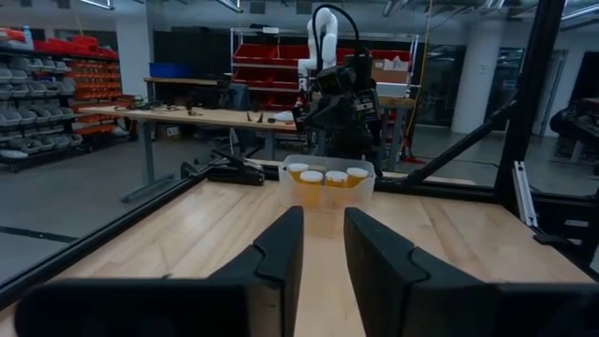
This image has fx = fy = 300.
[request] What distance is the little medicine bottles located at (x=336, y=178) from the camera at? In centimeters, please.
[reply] The camera is 60.9 cm from the little medicine bottles located at (x=336, y=178).
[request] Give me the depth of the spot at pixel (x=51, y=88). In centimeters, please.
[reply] About 361.3 cm.
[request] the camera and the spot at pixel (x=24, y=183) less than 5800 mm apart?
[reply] Yes.
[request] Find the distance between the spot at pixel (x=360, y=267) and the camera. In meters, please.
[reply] Roughly 0.086 m from the viewpoint.
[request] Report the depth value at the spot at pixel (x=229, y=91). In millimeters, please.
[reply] It's 3397 mm away.
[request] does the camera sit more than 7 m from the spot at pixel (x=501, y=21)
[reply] No.
